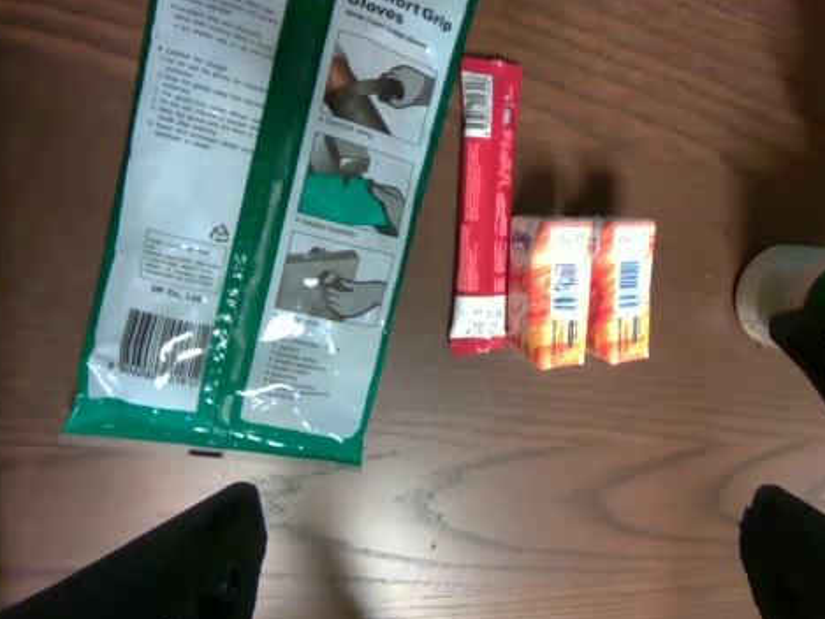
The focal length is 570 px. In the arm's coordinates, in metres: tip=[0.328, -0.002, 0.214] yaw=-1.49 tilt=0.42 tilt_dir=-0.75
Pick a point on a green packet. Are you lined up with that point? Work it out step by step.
Green packet: pixel (292, 92)
Going straight down, the gripper lands at: (367, 310)
Error right in the picture ~ -0.031 m
Error up in the picture ~ 0.103 m
Picture right, in the arm's axes = (cos(yaw), sin(yaw)) = (cos(-1.49), sin(-1.49)) = (0.081, -0.997)
Picture up, in the arm's axes = (-sin(yaw), cos(yaw)) = (0.997, 0.081)
Move = error right * picture right + error up * picture up = -0.031 * (0.081, -0.997) + 0.103 * (0.997, 0.081) = (0.100, 0.039) m
Goal = tip + move = (0.328, -0.002) + (0.100, 0.039) = (0.428, 0.037) m
Length of the move = sqrt(0.100**2 + 0.039**2) = 0.107 m
Lined up (within 0.02 m)? 0.107 >= 0.02, so no
